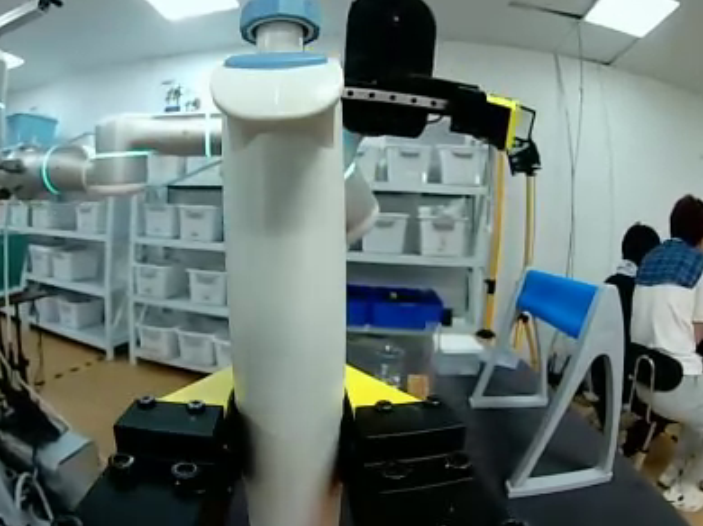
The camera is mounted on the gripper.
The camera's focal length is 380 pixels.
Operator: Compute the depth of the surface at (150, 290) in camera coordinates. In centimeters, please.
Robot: That's 236.4 cm.
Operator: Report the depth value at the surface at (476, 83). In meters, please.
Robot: Depth: 2.599 m.
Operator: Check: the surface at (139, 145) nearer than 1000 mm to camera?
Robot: Yes.
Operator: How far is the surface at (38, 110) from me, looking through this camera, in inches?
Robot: Roughly 116.7 in.
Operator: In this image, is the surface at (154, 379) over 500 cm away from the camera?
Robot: No.
